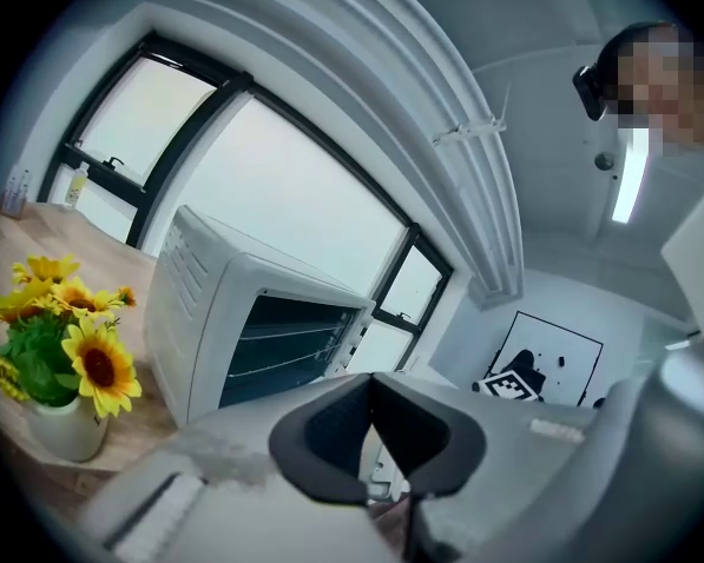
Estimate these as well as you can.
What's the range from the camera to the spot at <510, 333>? around 1.70 metres
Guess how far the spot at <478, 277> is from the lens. around 1.90 metres
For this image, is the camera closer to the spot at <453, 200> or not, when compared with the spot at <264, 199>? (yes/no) no
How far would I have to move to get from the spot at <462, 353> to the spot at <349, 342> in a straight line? around 2.55 metres
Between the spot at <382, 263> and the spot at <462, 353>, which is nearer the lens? the spot at <382, 263>
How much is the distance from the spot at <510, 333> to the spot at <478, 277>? around 0.85 metres
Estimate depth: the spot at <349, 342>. around 0.45 metres
